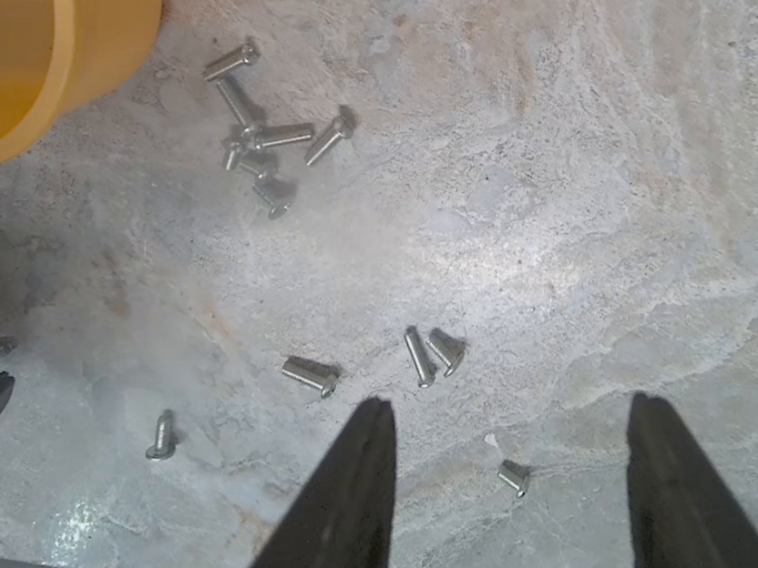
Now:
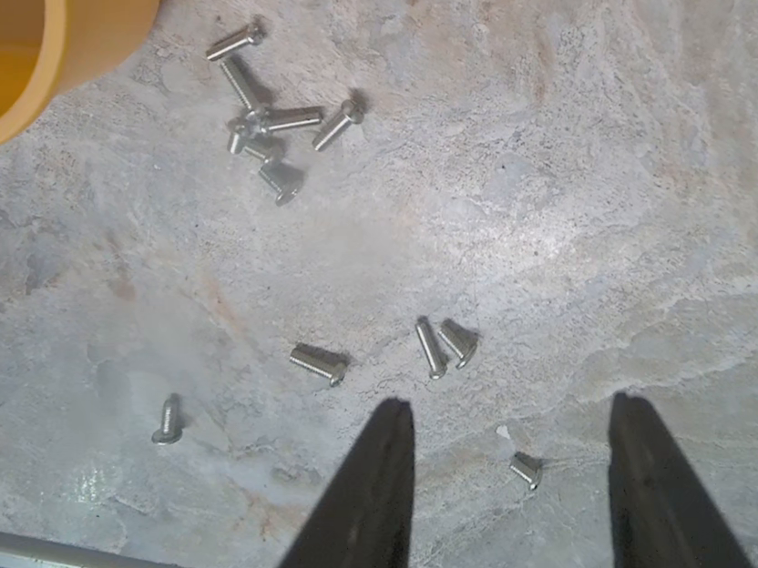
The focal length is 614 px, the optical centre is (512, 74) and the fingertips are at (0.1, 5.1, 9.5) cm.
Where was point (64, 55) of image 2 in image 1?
[72, 69]
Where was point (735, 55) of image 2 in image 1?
[703, 68]
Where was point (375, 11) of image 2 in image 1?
[364, 32]
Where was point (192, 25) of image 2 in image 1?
[189, 48]
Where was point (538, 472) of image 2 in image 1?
[526, 480]
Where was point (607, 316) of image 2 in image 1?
[589, 322]
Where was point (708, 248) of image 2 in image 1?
[683, 254]
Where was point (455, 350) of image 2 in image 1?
[443, 359]
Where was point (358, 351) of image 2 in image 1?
[349, 363]
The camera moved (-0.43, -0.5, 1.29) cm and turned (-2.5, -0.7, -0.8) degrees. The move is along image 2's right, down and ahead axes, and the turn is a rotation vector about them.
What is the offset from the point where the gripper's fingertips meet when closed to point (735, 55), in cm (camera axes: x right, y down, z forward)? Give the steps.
In image 1: (703, 68)
Lens distortion: small
Corrected for the turn = (703, 68) rotated by (2.5, 0.7, 0.8) degrees = (712, 44)
Parallax in x = 712 − 735 = -23 px
Pixels from centre = 712 − 512 = 200 px
Depth = (focal length × move right − pixels from centre × move ahead) / parallax = (614 × (-0.43) − 200 × 1.29) / (-23) = (-264.02 − 258) / (-23) = -522.02 / (-23) = 22.7 cm
Right of the camera = (x − centre x) × depth / focal length = (735 − 512) × 22.7 / 614 = 8.2 cm
Down from the camera = (y − centre y) × depth / focal length = (55 − 74) × 22.7 / 614 = -0.7 cm
From the fingertips = (right, down, depth) − fingertips = (8.2, -0.7, 22.7) − (0.1, 5.1, 9.5) = (8.1, -5.8, 13.2) cm
Between the fingers? no
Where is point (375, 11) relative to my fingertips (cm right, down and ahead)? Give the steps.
In image 1: (364, 32)
Lens distortion: small
Corrected for the turn = (364, 32) rotated by (2.5, 0.7, 0.8) degrees = (372, 3)
Parallax in y = 3 − 11 = -8 px, too small to triangulate
Estimated depth ≈ 22.6 cm
Right of the camera = (x − centre x) × depth / focal length = (375 − 512) × 22.6 / 614 = -5.0 cm
Down from the camera = (y − centre y) × depth / focal length = (11 − 74) × 22.6 / 614 = -2.3 cm
From the fingertips = (right, down, depth) − fingertips = (-5.0, -2.3, 22.6) − (0.1, 5.1, 9.5) = (-5.1, -7.4, 13.1) cm
Between the fingers? no
